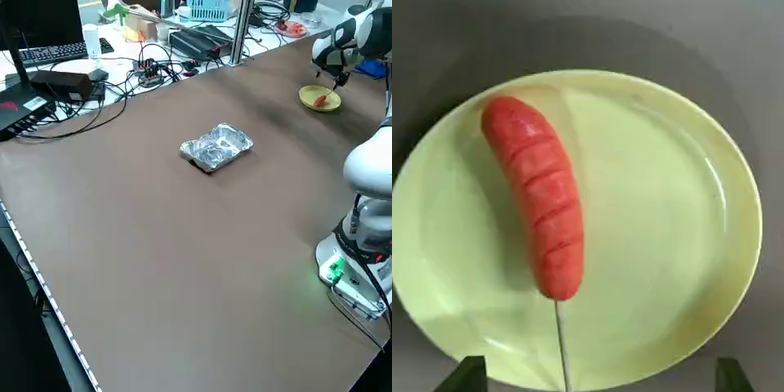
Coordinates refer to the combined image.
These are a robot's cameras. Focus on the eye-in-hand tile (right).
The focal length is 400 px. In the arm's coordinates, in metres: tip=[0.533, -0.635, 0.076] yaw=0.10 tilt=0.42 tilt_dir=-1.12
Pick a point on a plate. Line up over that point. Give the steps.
Plate: at (673, 283)
Spot straight below the gripper: (590, 259)
Gap right in the image ≈ 0.048 m
Gap up in the image ≈ -0.021 m
Image right, in the arm's axes = (cos(yaw), sin(yaw)) = (cos(0.10), sin(0.10)) = (0.995, 0.100)
Image up, in the arm's axes = (-sin(yaw), cos(yaw)) = (-0.100, 0.995)
Move = gap right × image right + gap up × image up = 0.048 × (0.995, 0.100) + (-0.021) × (-0.100, 0.995) = (0.050, -0.016) m
New position = tip + move = (0.533, -0.635) + (0.050, -0.016) = (0.583, -0.651) m
Length of the move = √(0.050² + (-0.016)²) = 0.052 m
Lined up before the move (within 0.02 m)? 0.052 ≥ 0.02, so no
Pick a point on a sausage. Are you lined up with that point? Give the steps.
Sausage: at (541, 197)
Spot straight below the gripper: (590, 259)
Gap right in the image ≈ -0.020 m
Gap up in the image ≈ 0.051 m
Image right, in the arm's axes = (cos(yaw), sin(yaw)) = (cos(0.10), sin(0.10)) = (0.995, 0.100)
Image up, in the arm's axes = (-sin(yaw), cos(yaw)) = (-0.100, 0.995)
Move = gap right × image right + gap up × image up = -0.020 × (0.995, 0.100) + 0.051 × (-0.100, 0.995) = (-0.025, 0.049) m
New position = tip + move = (0.533, -0.635) + (-0.025, 0.049) = (0.508, -0.586) m
Length of the move = √((-0.025)² + 0.049²) = 0.055 m
Lined up (within 0.02 m)? 0.055 ≥ 0.02, so no
